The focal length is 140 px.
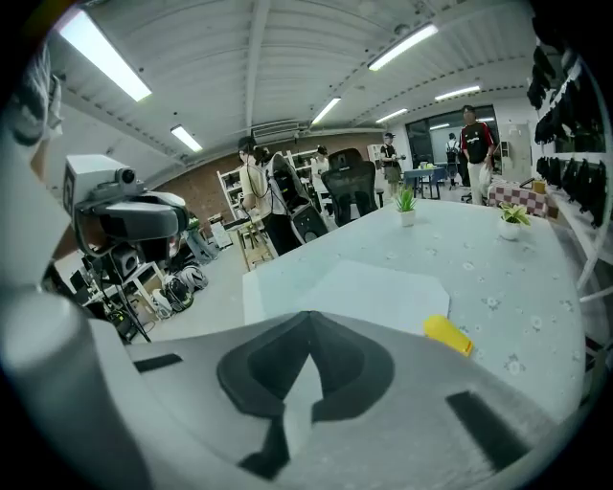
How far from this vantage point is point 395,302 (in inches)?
7.16

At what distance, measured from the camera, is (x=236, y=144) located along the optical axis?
380.7 cm

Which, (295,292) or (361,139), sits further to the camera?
(361,139)

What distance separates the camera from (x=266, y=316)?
0.771ft

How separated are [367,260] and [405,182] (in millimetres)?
3832

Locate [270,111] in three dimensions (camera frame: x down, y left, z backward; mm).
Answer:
(-3138, 905, -2705)

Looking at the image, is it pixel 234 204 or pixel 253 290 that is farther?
pixel 234 204

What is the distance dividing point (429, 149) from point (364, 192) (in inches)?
217.58

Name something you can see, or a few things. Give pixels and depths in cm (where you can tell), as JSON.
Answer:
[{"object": "paper", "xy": [374, 291], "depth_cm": 21.6}, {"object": "stapler", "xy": [446, 335]}]

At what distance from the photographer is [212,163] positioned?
363.7cm

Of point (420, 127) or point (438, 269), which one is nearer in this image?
point (438, 269)

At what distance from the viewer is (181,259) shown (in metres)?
3.396

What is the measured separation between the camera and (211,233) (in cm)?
414.0

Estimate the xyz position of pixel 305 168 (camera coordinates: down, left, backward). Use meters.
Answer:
(-2.248, 0.094, -4.172)

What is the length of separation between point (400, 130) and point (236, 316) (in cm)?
737.2

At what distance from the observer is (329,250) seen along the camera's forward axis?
1.281 ft

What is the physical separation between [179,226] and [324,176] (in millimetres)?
1432

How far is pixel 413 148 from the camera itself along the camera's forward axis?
13.895ft
